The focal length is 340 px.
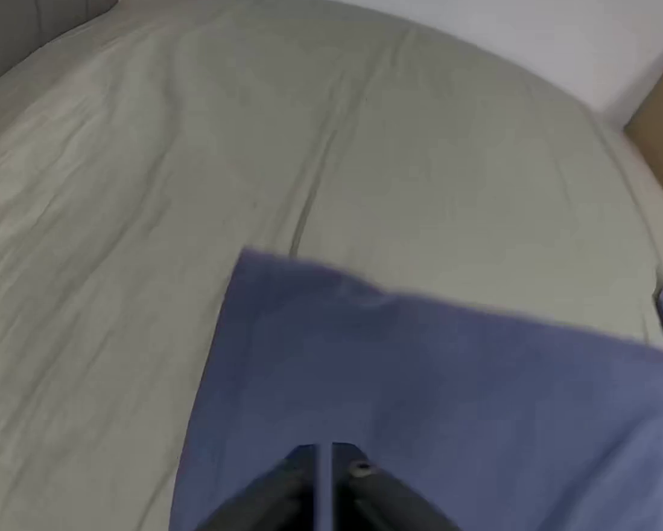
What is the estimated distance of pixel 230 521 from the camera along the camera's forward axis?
0.059m

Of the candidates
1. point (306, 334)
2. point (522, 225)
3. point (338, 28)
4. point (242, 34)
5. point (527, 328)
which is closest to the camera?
point (306, 334)

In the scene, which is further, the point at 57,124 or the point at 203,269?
the point at 57,124

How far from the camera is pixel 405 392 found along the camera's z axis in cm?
18.1

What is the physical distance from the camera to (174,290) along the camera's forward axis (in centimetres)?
18.5

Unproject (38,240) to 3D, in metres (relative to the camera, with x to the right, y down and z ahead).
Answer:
(-0.203, -0.024, 0.182)

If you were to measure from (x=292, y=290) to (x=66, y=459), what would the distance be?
6.27 inches

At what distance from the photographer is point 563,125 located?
1.798ft

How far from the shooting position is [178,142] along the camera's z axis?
10.26 inches

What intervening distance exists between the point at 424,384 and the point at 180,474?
5.54 inches

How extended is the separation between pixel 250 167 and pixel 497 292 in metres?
0.212

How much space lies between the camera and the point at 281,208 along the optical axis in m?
0.239

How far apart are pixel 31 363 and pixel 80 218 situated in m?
0.106

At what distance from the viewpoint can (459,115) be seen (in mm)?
406

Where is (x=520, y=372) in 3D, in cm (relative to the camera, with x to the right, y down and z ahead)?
(13.2, 7.0, 20.6)

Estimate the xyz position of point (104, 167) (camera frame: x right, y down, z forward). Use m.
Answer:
(-0.180, -0.083, 0.230)

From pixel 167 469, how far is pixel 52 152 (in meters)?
0.284

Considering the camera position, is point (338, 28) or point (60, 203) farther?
point (338, 28)

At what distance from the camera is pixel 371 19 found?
24.88 inches

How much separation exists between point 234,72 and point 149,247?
264 mm

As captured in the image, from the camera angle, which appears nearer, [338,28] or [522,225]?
[522,225]

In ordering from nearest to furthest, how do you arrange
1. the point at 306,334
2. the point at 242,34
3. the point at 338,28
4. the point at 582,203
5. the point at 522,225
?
the point at 306,334
the point at 522,225
the point at 582,203
the point at 242,34
the point at 338,28

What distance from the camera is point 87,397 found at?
0.456ft
